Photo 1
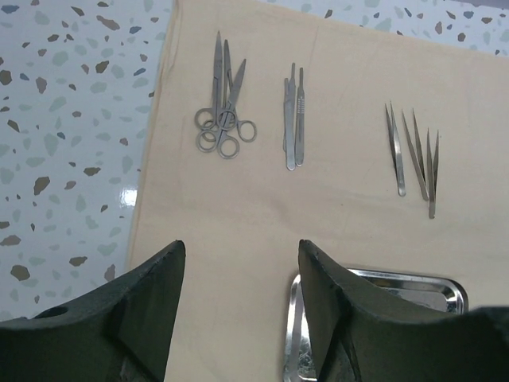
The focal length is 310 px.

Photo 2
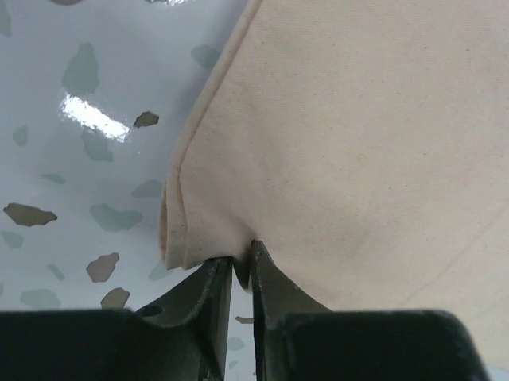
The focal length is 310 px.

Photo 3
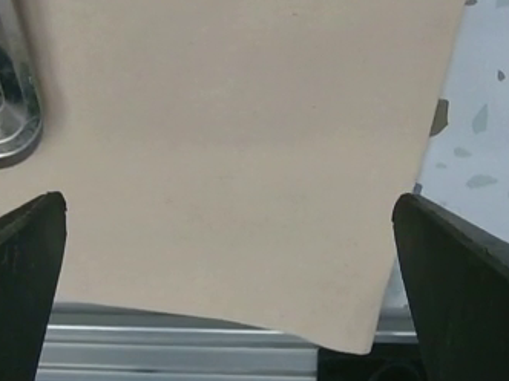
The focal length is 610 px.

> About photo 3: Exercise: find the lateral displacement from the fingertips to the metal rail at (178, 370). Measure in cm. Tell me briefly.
Looks like 3.5 cm left.
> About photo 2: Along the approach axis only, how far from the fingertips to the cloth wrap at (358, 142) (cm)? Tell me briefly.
Something like 3.2 cm.
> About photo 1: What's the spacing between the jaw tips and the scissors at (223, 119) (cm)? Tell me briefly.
28.2 cm, roughly.
